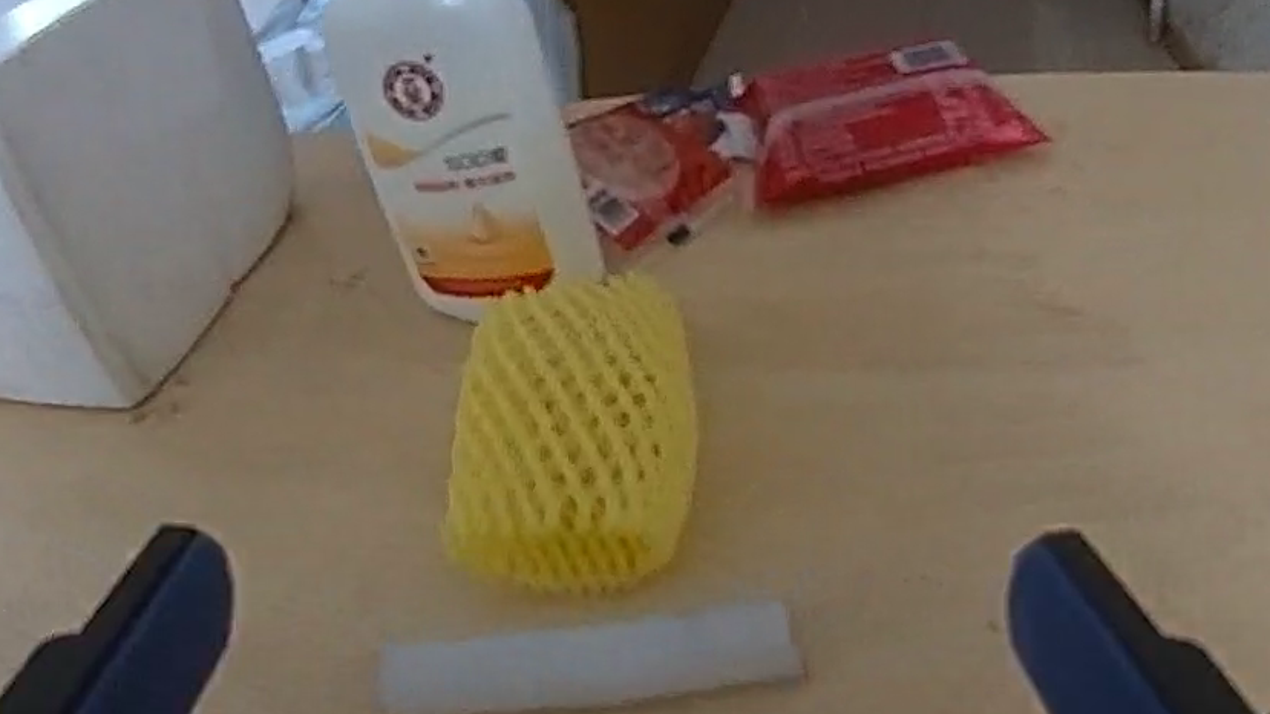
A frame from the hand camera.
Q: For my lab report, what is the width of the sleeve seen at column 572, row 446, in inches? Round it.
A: 3
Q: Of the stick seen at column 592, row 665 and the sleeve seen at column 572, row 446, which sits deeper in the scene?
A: sleeve
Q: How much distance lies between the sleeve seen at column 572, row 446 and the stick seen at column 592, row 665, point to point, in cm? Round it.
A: 6
